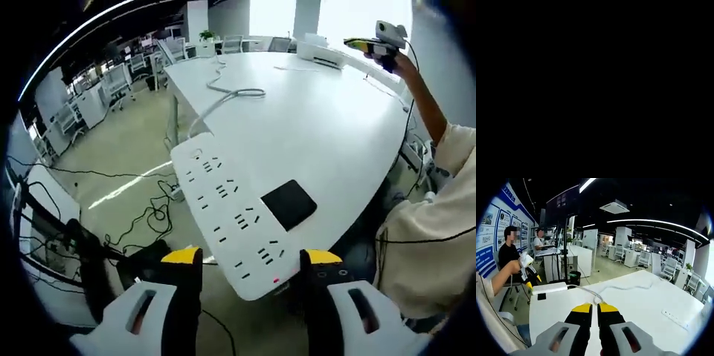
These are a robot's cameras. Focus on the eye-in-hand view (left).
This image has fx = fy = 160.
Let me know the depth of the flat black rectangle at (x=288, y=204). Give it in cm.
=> approx. 17.5 cm
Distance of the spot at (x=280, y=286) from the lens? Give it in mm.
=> approx. 116 mm
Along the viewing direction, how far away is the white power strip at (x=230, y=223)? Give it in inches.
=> approx. 5.9 in
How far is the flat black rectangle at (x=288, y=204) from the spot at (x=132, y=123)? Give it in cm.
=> approx. 236.6 cm
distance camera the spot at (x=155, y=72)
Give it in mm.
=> approx. 2455 mm
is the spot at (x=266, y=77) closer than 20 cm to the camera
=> no
